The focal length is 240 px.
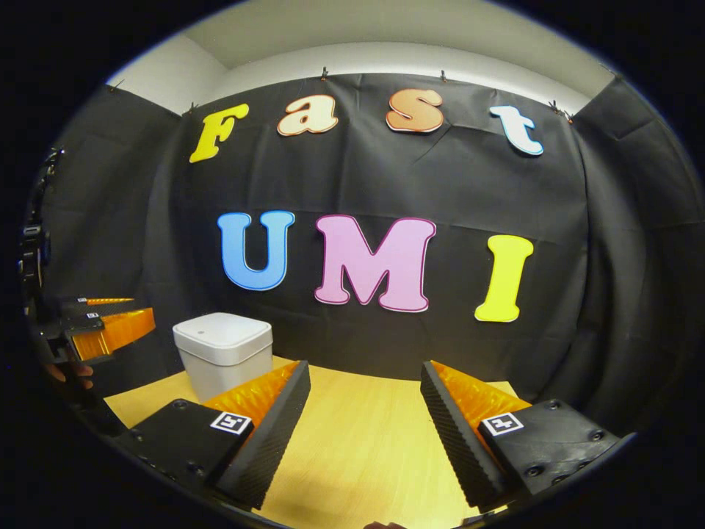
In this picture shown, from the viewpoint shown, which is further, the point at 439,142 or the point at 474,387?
the point at 439,142

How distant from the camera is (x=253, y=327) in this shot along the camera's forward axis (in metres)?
0.505

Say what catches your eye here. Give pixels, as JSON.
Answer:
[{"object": "desktop", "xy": [371, 455]}]

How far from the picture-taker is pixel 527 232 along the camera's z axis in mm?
558

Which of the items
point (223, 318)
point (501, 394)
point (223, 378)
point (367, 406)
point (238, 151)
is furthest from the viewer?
point (238, 151)

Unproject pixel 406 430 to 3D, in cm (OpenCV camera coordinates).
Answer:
(13.8, 49.6, 46.1)

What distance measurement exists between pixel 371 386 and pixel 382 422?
0.654 feet

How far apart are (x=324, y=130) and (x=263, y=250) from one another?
517 millimetres

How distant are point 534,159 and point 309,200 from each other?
780mm

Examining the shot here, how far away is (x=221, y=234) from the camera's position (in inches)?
30.70

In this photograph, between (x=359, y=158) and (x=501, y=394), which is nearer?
(x=501, y=394)

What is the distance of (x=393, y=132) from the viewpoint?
0.633m

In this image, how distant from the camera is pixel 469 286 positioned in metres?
0.619

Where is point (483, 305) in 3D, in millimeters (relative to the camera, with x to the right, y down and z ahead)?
(391, 136, 614)

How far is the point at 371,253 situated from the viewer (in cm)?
67.5

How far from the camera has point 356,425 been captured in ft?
1.611

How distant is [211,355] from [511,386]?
95.7 centimetres

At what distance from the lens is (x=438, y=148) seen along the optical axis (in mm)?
605
